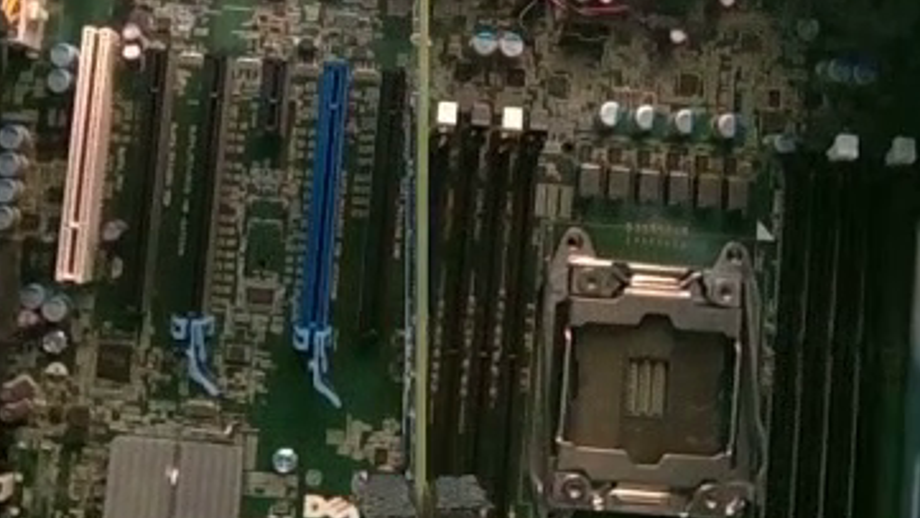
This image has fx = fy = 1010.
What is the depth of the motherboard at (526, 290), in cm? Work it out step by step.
Actual size ~ 30.6 cm
Opposite edges: (20, 292), (902, 289)
Size in pixels = sqrt((902 - 20)**2 + (292 - 289)**2) = 882 px
Distance = focal length * actual size / size in pixels = 1010 * 30.6 / 882 = 35.0 cm
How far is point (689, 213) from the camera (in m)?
0.35
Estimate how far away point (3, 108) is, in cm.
35.1
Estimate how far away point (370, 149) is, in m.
0.35
